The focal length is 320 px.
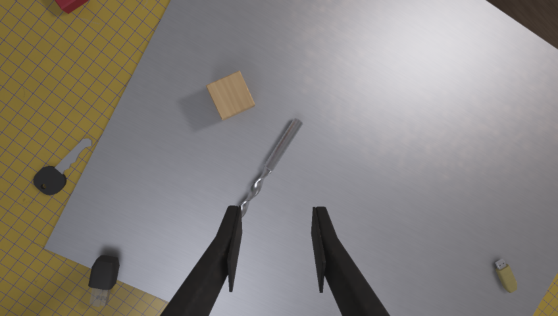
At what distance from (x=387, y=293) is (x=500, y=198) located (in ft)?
0.44

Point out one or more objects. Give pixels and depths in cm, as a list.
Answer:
- plug (102,279): 24.1 cm
- cube (230,95): 22.6 cm
- key (56,172): 24.3 cm

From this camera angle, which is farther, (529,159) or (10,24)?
(529,159)

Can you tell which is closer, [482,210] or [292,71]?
[292,71]

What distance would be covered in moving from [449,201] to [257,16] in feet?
0.75

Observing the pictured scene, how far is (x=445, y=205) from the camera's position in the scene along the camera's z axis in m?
0.28

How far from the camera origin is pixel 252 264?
26.8 centimetres

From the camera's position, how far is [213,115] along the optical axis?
25.2 cm

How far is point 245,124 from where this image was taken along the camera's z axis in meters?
0.26

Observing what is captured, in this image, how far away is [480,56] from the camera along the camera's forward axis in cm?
27.2

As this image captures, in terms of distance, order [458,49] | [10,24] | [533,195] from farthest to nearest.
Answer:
[533,195]
[458,49]
[10,24]

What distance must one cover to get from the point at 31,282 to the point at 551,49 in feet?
1.57

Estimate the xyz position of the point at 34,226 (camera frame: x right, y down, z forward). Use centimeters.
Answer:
(-19.1, 5.3, 24.8)

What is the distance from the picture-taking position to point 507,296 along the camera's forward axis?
0.978ft

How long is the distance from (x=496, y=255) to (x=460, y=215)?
0.177 ft

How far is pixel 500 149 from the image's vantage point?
11.12 inches

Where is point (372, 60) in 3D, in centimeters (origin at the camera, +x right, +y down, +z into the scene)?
(7.7, -8.1, 26.2)

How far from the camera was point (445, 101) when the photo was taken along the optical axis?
27.2 centimetres
